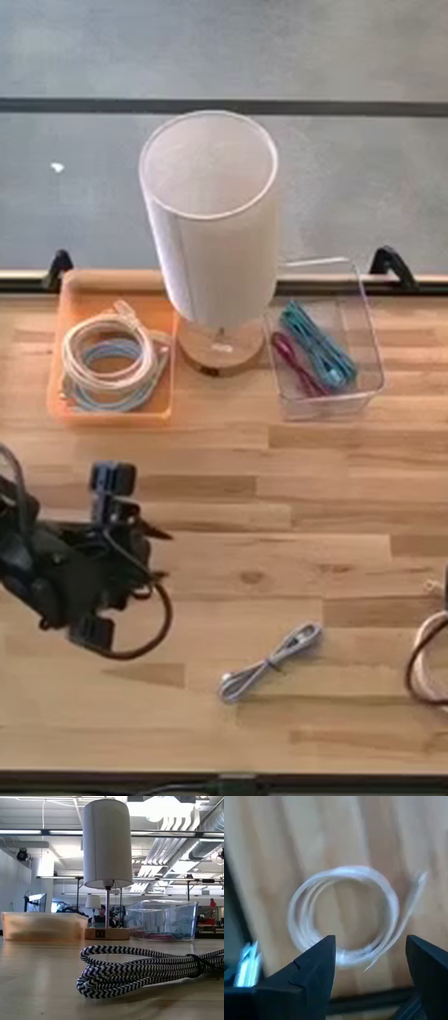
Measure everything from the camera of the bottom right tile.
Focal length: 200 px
> Checking: how far is the coil at (345, 914) from my camera right now? [cm]
27.7 centimetres
> Measure how far the coil at (345, 914) and point (377, 935) are from each other. [cm]
5.4 centimetres
> quick check: point (343, 804) or point (365, 965) closer to cam?
point (343, 804)
> Of point (377, 935) and point (326, 953), which sits deeper in the scene?
point (377, 935)
> depth from camera for point (346, 858)
[cm]
26.0 centimetres
> Check if point (309, 963) is closer to camera than point (268, 942). Yes or no?
yes
